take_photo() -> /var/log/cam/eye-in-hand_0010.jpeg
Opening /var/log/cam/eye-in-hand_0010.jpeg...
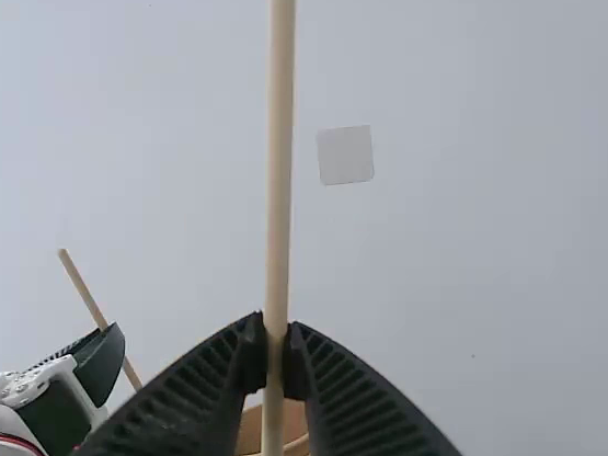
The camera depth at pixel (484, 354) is 504 mm.
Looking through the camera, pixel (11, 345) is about 600 mm away.
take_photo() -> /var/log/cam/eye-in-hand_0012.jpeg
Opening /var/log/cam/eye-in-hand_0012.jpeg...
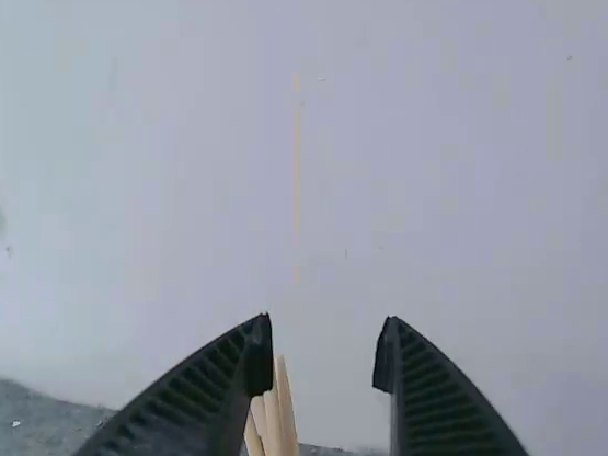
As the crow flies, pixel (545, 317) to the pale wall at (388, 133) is 153 mm.
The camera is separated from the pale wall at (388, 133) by 309 mm.
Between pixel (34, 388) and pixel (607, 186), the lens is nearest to pixel (607, 186).
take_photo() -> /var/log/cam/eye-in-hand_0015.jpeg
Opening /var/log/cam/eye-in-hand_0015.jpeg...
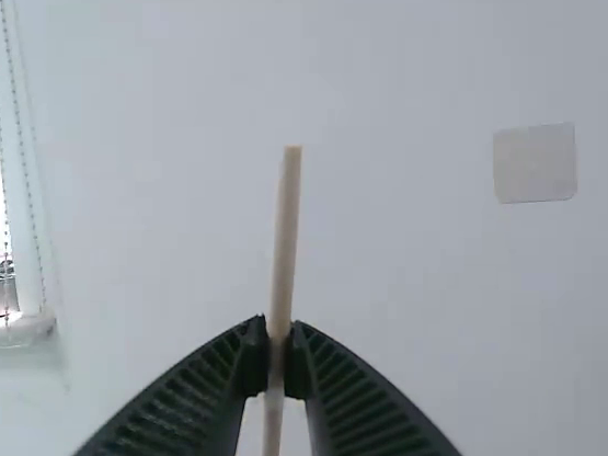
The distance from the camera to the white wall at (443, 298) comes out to 404 mm.
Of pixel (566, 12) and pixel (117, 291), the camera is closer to pixel (566, 12).
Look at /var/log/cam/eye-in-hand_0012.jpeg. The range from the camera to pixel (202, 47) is 330 mm.
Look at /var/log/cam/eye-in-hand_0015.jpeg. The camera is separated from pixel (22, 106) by 554 mm.
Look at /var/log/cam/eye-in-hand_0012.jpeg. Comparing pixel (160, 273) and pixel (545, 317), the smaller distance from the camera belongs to pixel (545, 317).
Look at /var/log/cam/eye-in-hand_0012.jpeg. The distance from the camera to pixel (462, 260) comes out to 325 mm.
